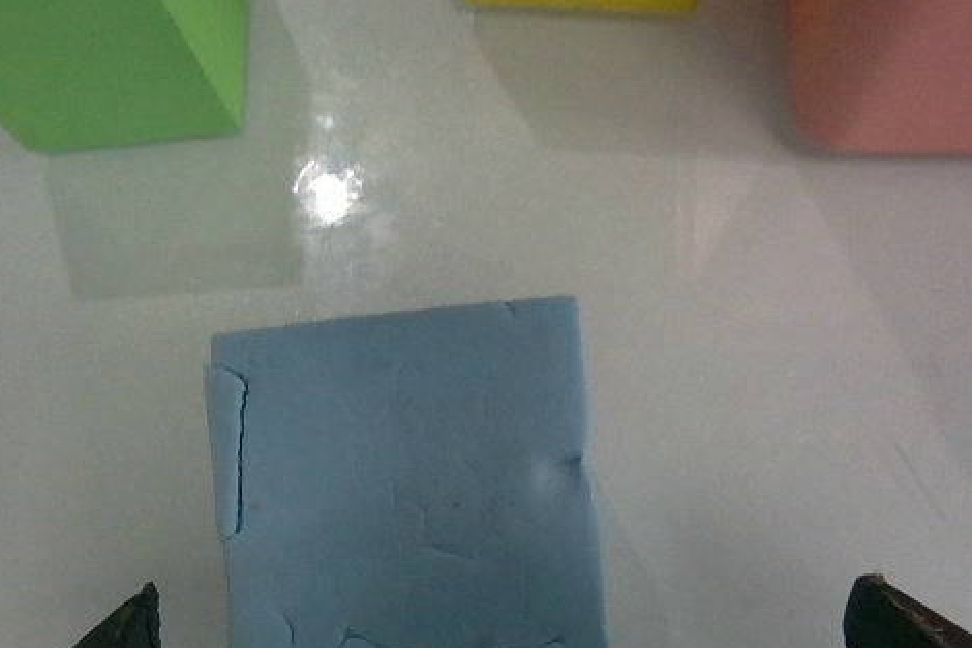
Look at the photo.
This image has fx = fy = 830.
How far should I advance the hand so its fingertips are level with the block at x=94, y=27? The block at x=94, y=27 is 11.7 cm ahead.
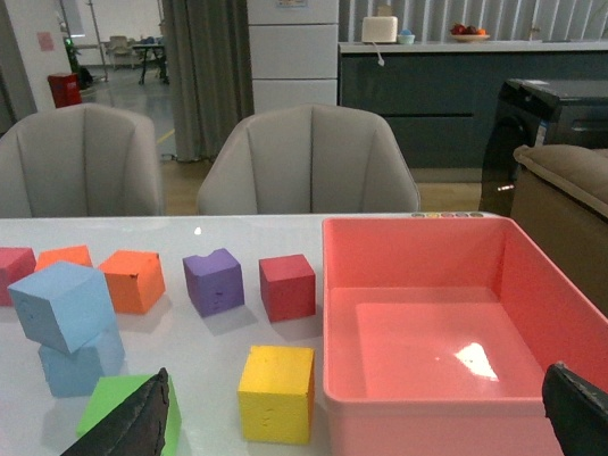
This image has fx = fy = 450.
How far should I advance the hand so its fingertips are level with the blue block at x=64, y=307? The blue block at x=64, y=307 is 26.5 cm ahead.
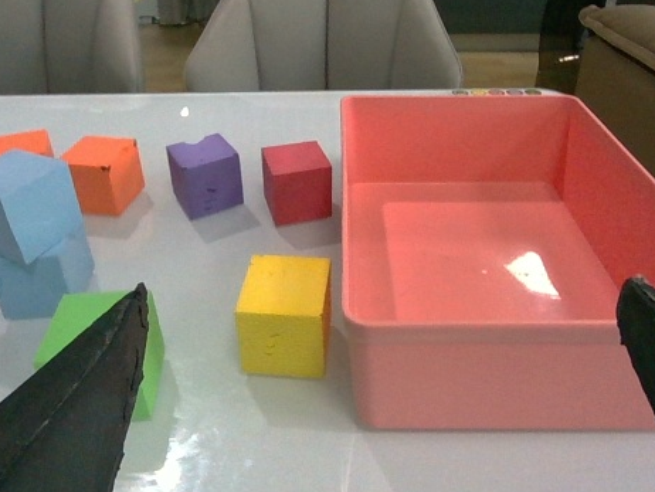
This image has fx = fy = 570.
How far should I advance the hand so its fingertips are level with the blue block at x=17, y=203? The blue block at x=17, y=203 is 26.6 cm ahead.
